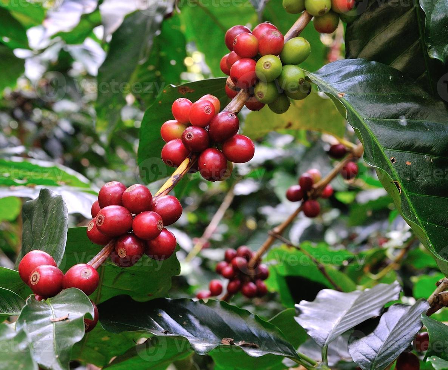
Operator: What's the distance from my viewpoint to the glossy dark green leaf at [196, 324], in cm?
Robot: Looks like 30.8 cm.
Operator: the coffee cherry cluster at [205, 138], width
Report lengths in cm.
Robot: It measures about 3.8 cm.
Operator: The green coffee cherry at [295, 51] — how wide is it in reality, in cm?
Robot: 1.2 cm or so.
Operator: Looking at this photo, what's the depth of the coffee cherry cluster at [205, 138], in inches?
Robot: Somewhere near 10.7 in.
